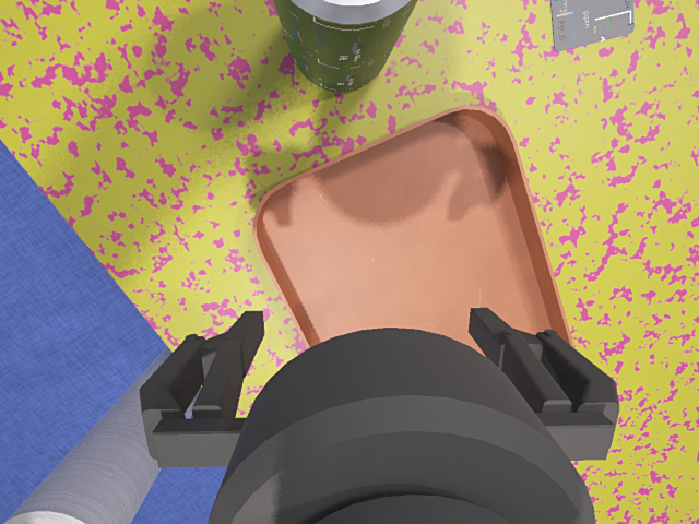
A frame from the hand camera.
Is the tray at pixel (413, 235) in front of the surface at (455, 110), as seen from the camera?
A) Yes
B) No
B)
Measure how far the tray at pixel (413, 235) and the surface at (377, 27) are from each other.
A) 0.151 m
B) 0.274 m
A)
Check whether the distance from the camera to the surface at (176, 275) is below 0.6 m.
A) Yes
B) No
A)
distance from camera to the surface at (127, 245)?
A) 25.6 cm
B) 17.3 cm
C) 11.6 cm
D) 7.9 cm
A)
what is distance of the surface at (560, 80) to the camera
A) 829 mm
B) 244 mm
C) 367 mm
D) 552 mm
B)
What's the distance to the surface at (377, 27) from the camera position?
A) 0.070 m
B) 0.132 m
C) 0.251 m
B)
